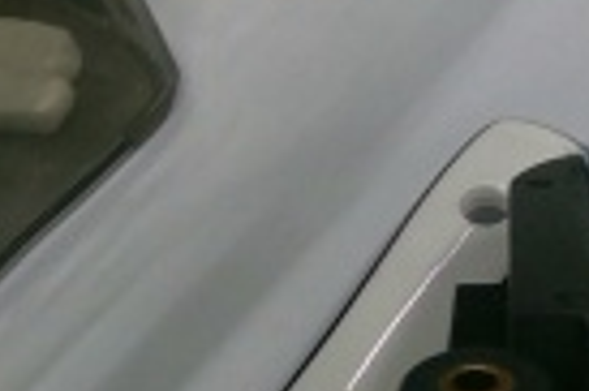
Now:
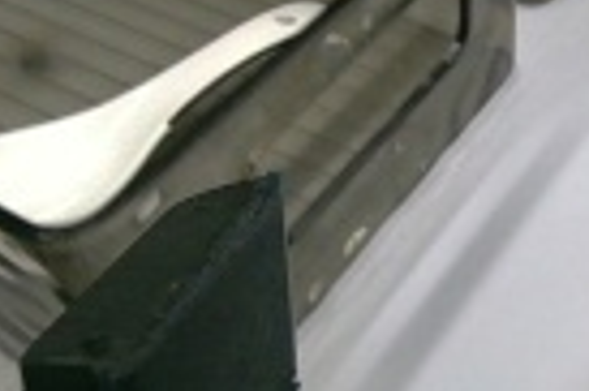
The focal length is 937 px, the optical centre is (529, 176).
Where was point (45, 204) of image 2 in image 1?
out of view
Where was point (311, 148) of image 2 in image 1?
out of view
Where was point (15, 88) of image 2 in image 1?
out of view
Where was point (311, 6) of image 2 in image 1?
out of view
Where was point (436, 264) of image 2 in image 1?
out of view
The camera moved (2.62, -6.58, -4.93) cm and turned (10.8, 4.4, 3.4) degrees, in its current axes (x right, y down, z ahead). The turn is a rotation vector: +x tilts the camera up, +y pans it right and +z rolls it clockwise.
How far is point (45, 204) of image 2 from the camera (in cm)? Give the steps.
Match in image 1: out of view, so can't triangulate
Depth by eye ≈ 22.4 cm
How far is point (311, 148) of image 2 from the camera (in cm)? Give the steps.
Match in image 1: out of view, so can't triangulate
Depth by eye ≈ 21.0 cm
